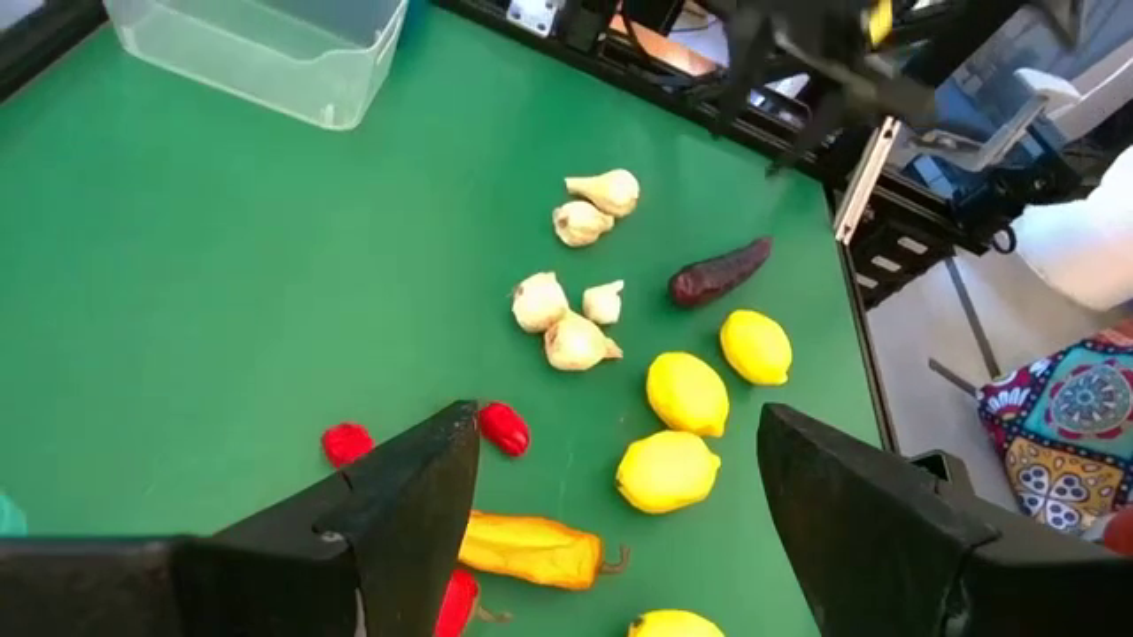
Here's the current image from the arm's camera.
If you swept your eyes down from the top edge of the picture, which of the red pepper @ (501, 423) or the dark eggplant would you come to first?
The dark eggplant.
If someone viewed this photo upside down, would the red pepper @ (501, 423) look lower than the dark eggplant to them?
No.
Exchanging the dark eggplant with the red pepper @ (501, 423), does the dark eggplant travel toward the image's right or left side?
Left.
For a viewer looking at a mirror reflection of this photo, which item sits on the left-hand side, the red pepper @ (501, 423) or the dark eggplant?
The dark eggplant.
